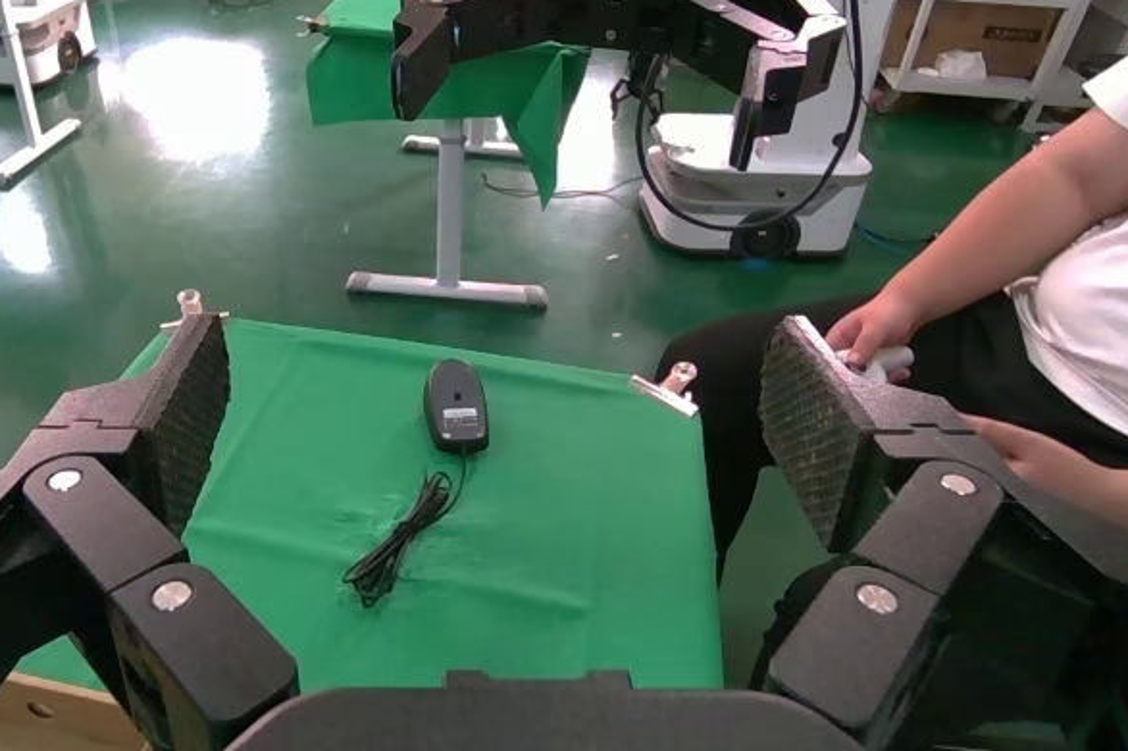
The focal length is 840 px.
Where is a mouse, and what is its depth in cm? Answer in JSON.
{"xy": [457, 401], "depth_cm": 84.8}
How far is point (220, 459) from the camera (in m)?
0.81
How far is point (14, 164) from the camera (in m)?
3.33
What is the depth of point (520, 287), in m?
2.49
